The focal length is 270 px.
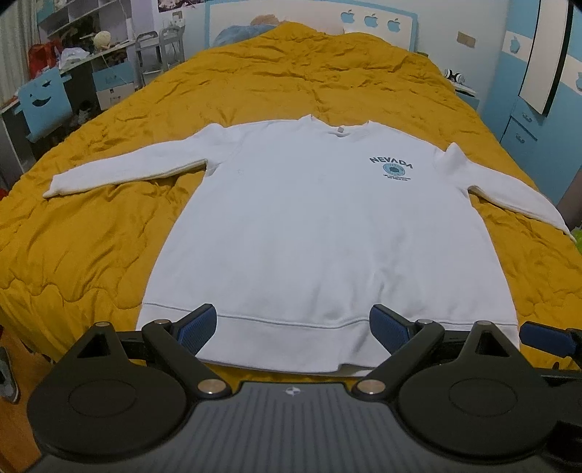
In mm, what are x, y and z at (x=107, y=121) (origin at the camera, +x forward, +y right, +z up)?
(692, -608, 395)

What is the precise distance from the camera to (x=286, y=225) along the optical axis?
0.37 metres

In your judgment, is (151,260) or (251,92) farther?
(251,92)

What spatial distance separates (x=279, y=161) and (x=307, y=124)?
202 millimetres

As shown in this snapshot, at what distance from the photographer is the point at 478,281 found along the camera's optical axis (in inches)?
11.81

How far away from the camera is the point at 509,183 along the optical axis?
49.0cm

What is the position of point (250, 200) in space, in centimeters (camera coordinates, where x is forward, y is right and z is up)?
(41.2, -6.0, 6.2)

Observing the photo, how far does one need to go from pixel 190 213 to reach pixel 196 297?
0.15 metres

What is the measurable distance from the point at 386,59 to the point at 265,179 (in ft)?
4.16

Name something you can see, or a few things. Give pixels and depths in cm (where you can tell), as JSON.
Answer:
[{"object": "blue headboard", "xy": [312, 18], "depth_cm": 144.3}, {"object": "mustard-yellow bedspread", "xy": [91, 233], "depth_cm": 34.9}, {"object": "white long-sleeved sweatshirt", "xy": [320, 226], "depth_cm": 37.3}, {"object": "blue chair", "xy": [43, 106]}]

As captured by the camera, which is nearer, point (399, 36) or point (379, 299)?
point (379, 299)

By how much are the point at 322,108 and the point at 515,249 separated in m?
0.64

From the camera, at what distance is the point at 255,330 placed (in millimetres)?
260

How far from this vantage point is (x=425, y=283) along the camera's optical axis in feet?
0.98

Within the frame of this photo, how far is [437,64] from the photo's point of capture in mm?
1549

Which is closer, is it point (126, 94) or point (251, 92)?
point (251, 92)

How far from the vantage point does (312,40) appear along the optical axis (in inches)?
49.08

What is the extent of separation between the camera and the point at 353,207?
410 millimetres
